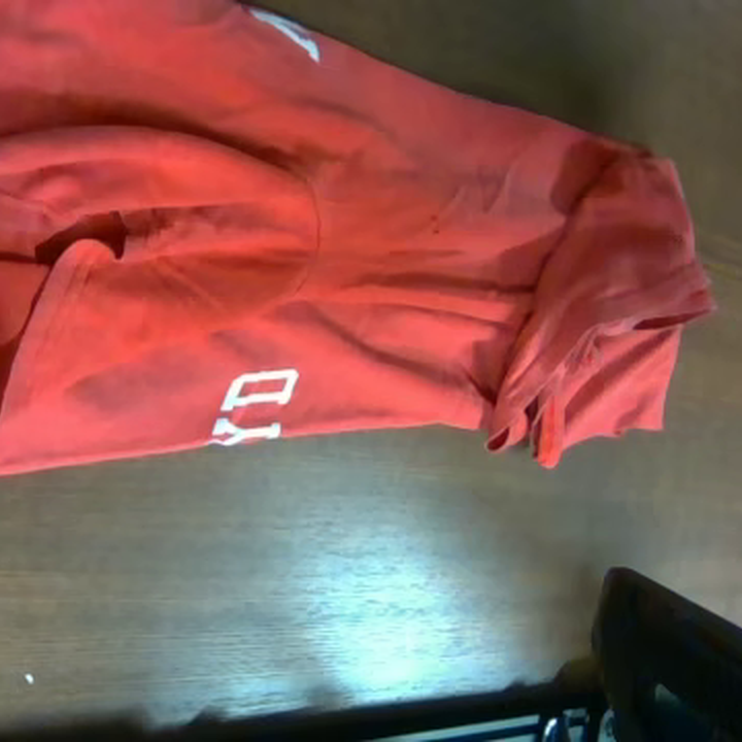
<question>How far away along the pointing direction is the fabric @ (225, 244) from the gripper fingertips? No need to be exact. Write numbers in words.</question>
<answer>Twenty-five centimetres.</answer>
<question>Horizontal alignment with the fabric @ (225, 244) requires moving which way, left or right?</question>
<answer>Left.</answer>
